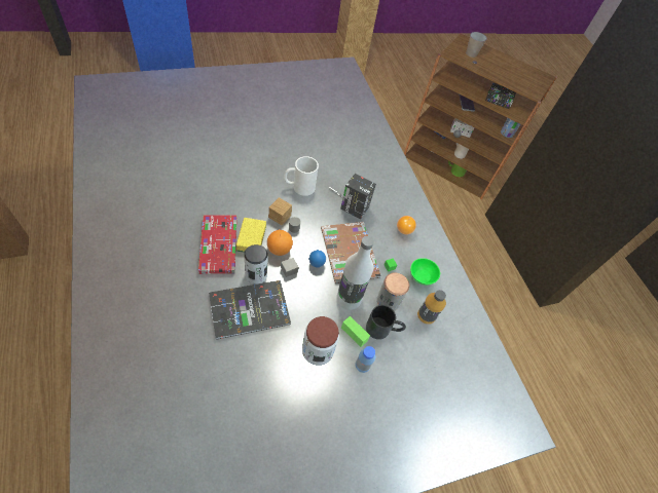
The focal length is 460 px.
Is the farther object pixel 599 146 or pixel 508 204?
pixel 508 204

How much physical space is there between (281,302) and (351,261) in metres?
0.266

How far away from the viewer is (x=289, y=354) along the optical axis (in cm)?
125.2

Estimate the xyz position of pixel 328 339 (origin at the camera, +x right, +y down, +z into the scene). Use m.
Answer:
(-0.001, 0.233, 1.148)

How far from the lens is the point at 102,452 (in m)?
1.065

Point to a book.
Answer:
(344,245)

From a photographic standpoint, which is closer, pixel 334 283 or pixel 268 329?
pixel 268 329

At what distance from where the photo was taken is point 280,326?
4.249 ft

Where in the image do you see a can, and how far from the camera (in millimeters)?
(255, 264), 1266 millimeters

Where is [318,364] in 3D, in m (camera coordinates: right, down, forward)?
(-0.029, 0.316, 1.228)

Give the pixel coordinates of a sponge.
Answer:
(251, 233)

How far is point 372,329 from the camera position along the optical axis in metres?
1.276

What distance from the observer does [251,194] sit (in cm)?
155.5

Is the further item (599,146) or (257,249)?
(599,146)

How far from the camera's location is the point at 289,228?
4.864ft

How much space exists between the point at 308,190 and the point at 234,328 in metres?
0.547

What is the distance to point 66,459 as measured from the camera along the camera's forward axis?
1.715 metres

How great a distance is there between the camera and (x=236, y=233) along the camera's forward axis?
1458 millimetres

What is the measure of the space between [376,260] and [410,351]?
313 mm

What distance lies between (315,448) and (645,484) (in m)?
1.647
